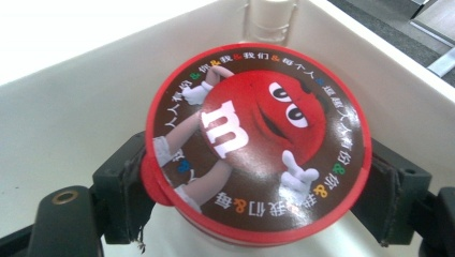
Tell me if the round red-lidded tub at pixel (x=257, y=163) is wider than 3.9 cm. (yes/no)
yes
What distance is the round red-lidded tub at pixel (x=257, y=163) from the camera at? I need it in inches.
Its depth is about 2.2 in.
